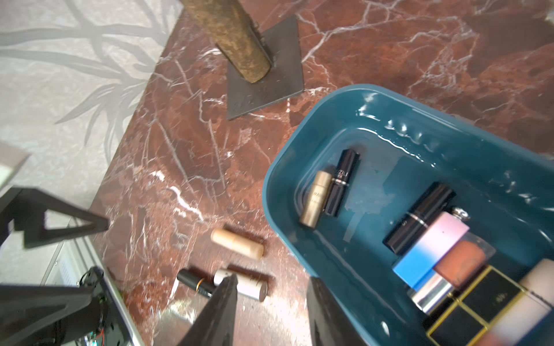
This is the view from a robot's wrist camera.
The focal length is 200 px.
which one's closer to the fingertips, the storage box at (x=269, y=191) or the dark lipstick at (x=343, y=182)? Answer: the storage box
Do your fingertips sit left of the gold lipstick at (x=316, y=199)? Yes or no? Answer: yes
